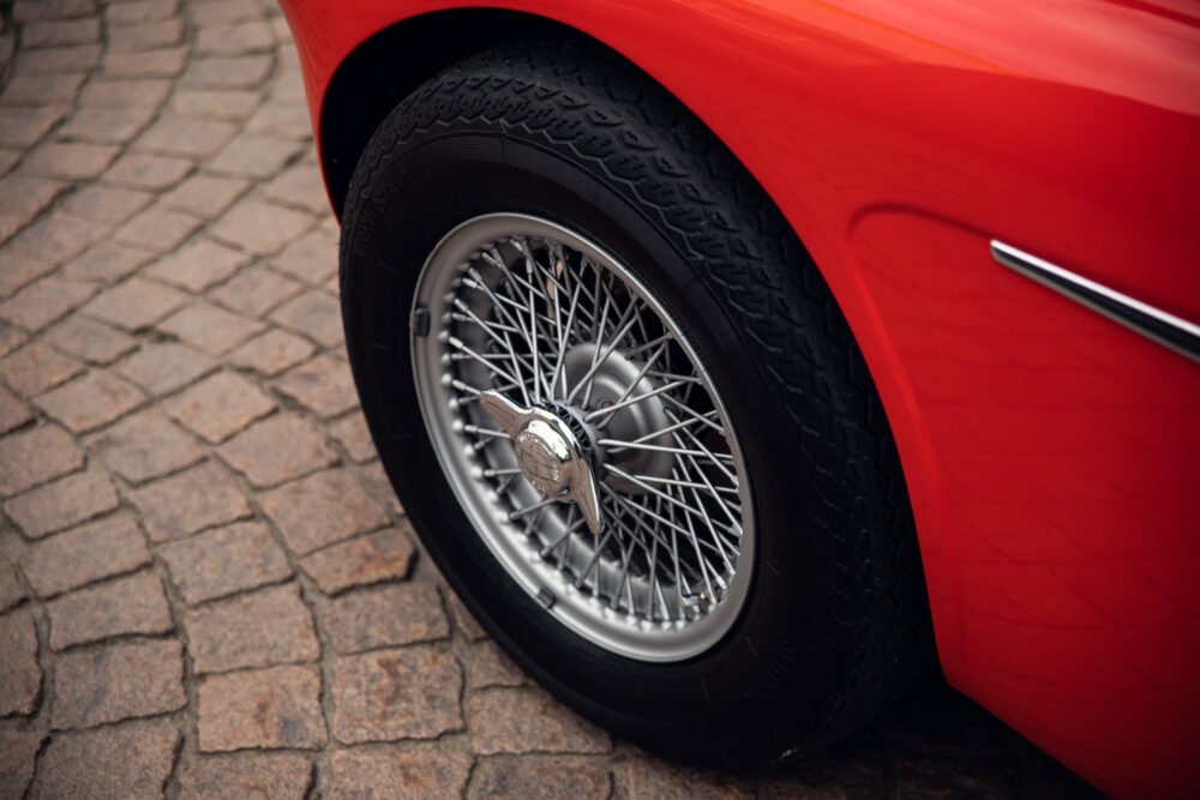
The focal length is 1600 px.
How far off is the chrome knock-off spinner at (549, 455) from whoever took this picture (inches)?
Around 48.1 inches.
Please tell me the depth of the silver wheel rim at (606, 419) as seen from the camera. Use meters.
It's 1.204 meters away.
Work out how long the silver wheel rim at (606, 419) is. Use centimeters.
I'd guess 38.0 centimeters.
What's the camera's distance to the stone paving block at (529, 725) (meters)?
The camera is 1.334 meters from the stone paving block at (529, 725).
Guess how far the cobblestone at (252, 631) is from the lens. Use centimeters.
I'd say 142.2 centimeters.
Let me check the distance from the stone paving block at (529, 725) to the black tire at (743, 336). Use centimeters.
The distance is about 46.0 centimeters.
